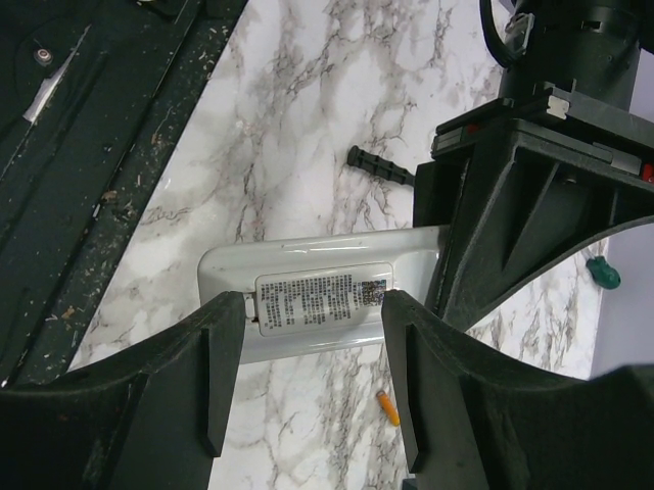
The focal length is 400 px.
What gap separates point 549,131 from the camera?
147mm

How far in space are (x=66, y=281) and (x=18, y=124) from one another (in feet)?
0.388

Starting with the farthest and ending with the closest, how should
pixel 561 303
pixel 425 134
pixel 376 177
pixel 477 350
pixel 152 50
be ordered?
pixel 561 303
pixel 425 134
pixel 376 177
pixel 152 50
pixel 477 350

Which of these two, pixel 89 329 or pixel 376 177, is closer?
pixel 89 329

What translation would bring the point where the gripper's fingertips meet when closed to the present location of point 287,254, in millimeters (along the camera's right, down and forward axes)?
(-10, -17, 8)

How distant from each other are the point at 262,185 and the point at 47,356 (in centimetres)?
21.8

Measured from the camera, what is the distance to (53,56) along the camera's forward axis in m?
0.297

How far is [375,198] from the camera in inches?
17.62

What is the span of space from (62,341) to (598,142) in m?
0.355

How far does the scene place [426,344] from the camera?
90 millimetres

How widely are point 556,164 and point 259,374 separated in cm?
30.2

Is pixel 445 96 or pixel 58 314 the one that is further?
pixel 445 96

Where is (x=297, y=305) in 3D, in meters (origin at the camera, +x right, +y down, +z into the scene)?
(-0.012, 0.023, 0.154)

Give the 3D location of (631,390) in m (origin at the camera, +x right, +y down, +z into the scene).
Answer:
(0.025, 0.012, 0.033)

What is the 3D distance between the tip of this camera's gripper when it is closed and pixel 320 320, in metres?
0.012

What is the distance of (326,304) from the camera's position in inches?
6.19

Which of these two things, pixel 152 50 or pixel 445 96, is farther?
pixel 445 96

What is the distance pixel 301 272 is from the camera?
0.511 ft

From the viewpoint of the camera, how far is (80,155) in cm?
30.7

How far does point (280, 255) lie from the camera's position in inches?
6.15

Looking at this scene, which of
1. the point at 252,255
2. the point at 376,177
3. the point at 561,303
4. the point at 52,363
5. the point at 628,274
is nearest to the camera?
the point at 252,255

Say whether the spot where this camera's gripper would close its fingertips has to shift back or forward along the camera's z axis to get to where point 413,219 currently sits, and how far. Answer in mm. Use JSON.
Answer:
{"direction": "forward", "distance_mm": 56}

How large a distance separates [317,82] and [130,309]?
0.284m

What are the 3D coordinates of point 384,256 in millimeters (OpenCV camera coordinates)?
(22, 4, 164)

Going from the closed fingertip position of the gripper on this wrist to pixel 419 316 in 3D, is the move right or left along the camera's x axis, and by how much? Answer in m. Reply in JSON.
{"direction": "right", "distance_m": 0.031}

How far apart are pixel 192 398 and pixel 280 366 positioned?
0.297m

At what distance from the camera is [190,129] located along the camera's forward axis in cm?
35.1
